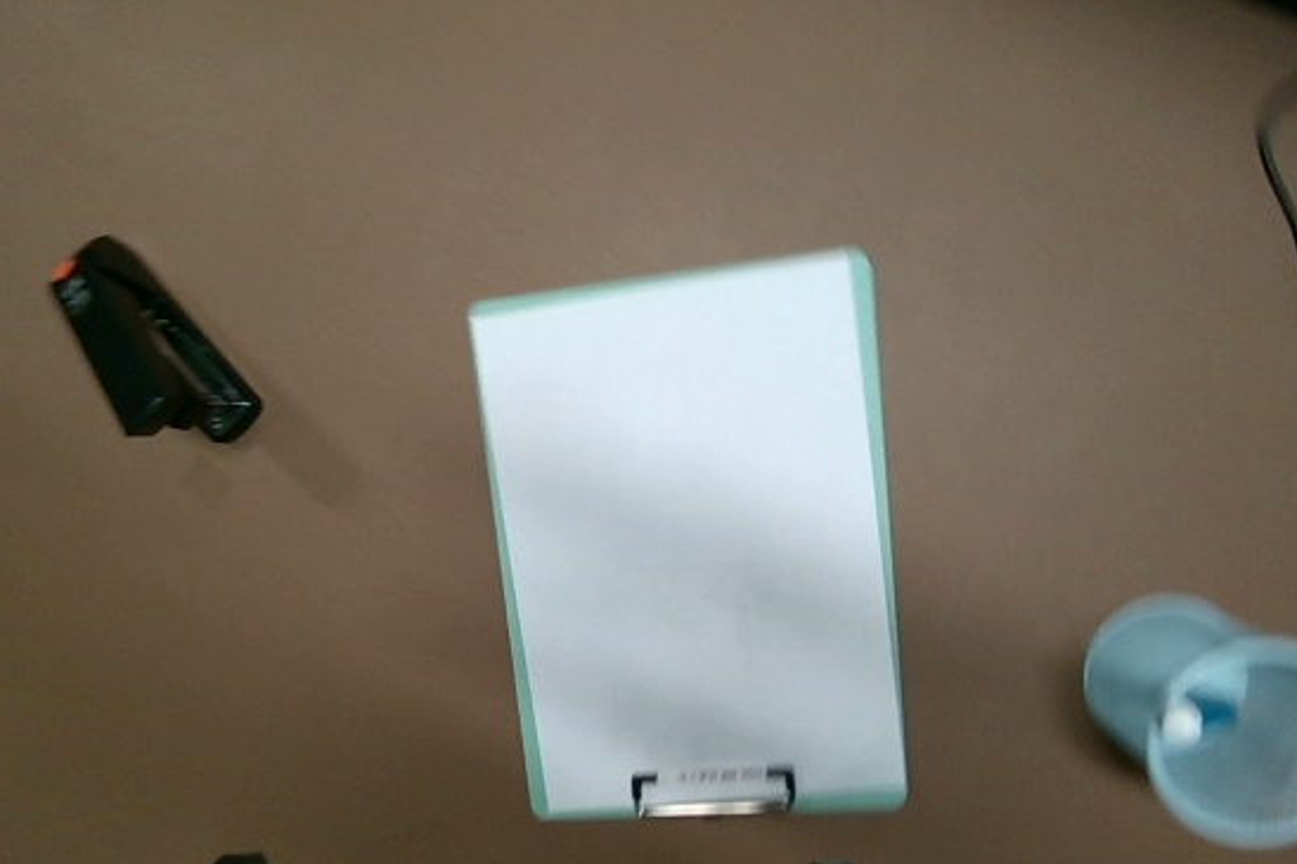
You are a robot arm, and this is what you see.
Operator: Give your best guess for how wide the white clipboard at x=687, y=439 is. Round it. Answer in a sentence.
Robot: The physical width of the white clipboard at x=687, y=439 comes out to 22 cm.
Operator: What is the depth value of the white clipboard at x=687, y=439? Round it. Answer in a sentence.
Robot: The estimated depth of the white clipboard at x=687, y=439 from the camera is 51 cm.
